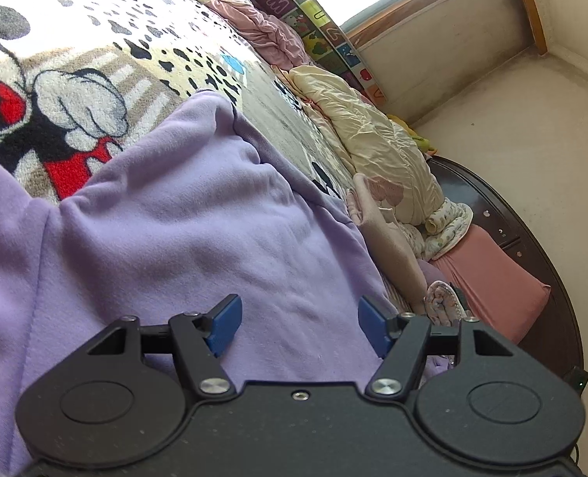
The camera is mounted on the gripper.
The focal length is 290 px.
For this image, determine the depth of the cartoon-print bed blanket at 85,73. I need it in m. Round it. Reply in plain English.
Answer:
Approximately 0.15 metres.
What depth would a depth sensor at the camera report for the lilac sweatshirt at 190,225? I need it in m. Round it. Reply in plain English.
Answer:
Approximately 0.17 metres.
Does the point at 291,252 sit beyond the 0.4 metres mark from the camera? Return a boolean.
Answer:
false
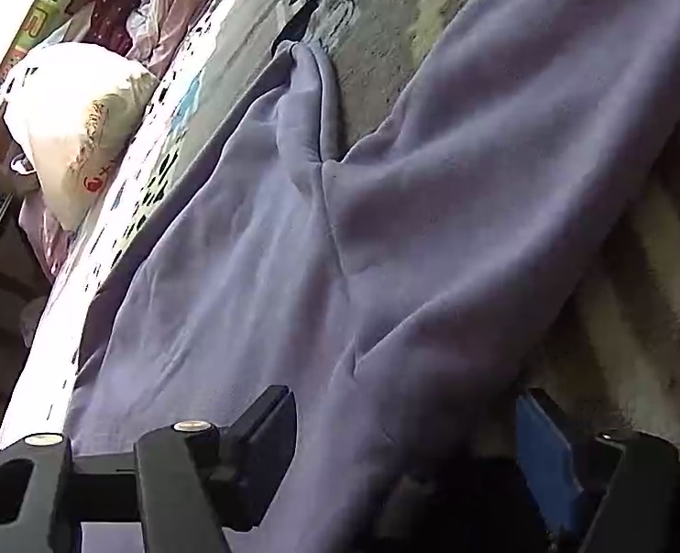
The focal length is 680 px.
For this image, determine the depth of the sweatshirt at 505,61. I need it in m. Round it. Reply in plain English.
Answer:
Approximately 0.20 metres.
What depth would a depth sensor at the camera report for the point at 190,517? I need it in m. Round it. Reply in plain English.
Answer:
Approximately 0.08 metres.
Does the point at 669,498 sit beyond the 0.04 metres mark from the camera? Return a boolean.
Answer:
true
